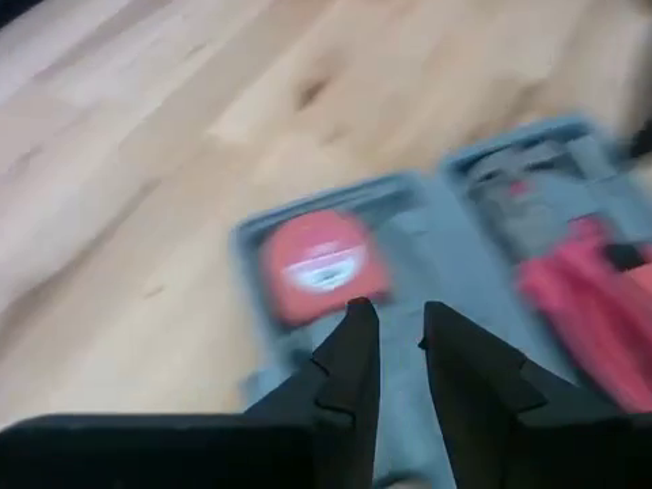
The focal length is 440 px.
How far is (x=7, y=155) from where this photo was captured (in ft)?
0.97

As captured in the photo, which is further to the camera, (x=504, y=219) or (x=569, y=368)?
(x=504, y=219)

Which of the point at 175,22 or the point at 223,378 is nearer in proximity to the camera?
the point at 223,378

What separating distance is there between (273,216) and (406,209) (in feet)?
0.26

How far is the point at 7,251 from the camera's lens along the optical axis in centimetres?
26.9

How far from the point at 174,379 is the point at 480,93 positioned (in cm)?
27.5

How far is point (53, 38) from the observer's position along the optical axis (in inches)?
13.17

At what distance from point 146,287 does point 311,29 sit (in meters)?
0.22

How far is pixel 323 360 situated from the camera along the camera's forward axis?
0.07 metres

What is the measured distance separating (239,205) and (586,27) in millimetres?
310

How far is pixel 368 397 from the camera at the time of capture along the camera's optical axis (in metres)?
0.08

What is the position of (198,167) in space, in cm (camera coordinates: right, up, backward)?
(-8.1, 4.9, -29.0)

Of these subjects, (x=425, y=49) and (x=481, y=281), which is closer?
(x=481, y=281)

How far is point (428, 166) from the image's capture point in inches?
11.36

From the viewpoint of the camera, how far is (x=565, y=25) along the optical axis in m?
0.34

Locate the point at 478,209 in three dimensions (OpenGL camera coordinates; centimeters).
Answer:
(9.4, 2.1, -26.5)

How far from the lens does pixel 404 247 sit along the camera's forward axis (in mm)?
259
